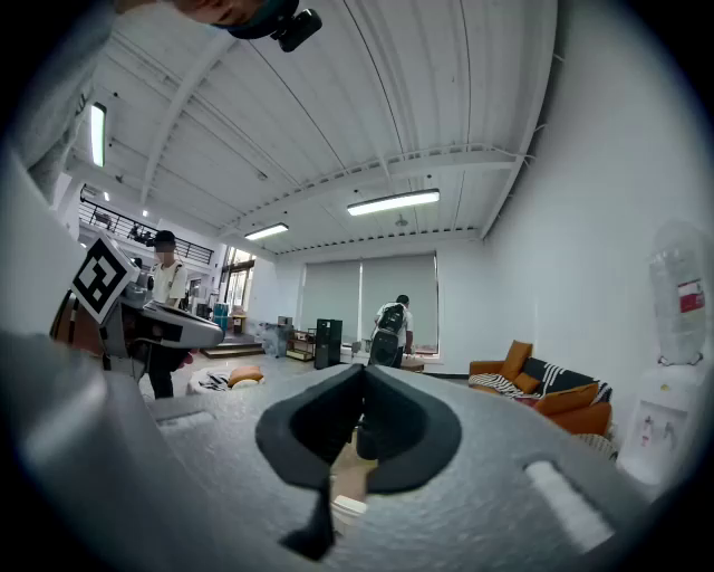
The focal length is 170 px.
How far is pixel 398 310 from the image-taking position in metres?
2.105

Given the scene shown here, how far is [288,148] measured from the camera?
5.173 ft

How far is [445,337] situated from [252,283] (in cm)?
605.5

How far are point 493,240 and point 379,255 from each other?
2.465 m

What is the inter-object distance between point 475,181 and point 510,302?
1868 mm

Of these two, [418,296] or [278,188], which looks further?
[418,296]

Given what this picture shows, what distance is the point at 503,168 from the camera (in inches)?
52.65

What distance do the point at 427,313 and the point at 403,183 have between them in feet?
8.275

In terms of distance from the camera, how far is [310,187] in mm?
2248

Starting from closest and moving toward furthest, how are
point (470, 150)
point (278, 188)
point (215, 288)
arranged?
1. point (470, 150)
2. point (278, 188)
3. point (215, 288)

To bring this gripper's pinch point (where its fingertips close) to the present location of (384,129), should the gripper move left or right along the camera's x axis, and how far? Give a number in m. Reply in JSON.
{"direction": "right", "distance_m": 0.243}

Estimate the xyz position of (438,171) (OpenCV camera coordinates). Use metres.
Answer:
(0.888, -1.247, 1.633)

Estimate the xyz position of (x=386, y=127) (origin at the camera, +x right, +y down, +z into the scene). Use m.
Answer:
(0.256, -1.547, 1.355)

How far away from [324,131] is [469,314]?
11.982 feet

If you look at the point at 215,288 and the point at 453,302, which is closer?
the point at 453,302

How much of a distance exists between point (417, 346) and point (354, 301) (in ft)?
5.889

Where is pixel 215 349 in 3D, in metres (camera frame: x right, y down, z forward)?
(-3.261, 1.535, 2.948)

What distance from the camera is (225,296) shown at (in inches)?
229.64

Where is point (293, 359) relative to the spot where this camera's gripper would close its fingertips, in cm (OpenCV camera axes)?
(-163.5, 186.3, 364.2)

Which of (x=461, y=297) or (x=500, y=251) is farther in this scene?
(x=461, y=297)

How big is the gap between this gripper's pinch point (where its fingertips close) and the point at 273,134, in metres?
2.277

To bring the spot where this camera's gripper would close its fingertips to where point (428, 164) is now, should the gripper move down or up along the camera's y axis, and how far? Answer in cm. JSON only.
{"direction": "up", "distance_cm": 136.0}

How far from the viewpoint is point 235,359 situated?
9.761ft

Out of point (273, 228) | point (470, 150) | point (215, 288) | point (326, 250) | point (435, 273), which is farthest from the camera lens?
point (215, 288)

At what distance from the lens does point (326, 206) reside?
106.29 inches

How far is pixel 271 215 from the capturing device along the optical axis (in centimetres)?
266.5

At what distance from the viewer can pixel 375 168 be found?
6.117 ft
